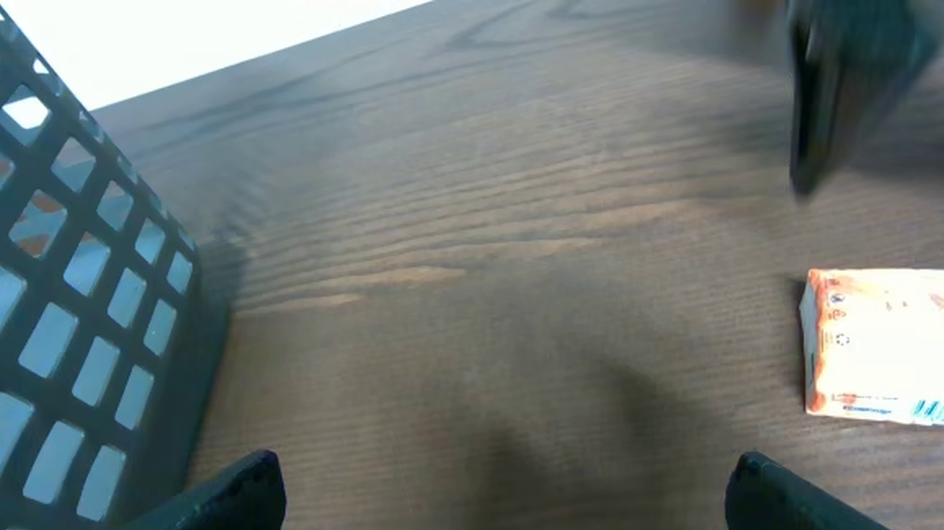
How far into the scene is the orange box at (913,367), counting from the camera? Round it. ~18 centimetres.
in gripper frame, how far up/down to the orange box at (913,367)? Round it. Down by 3 centimetres.
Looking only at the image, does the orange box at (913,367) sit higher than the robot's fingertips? Yes.
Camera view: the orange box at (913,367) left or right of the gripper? Right.
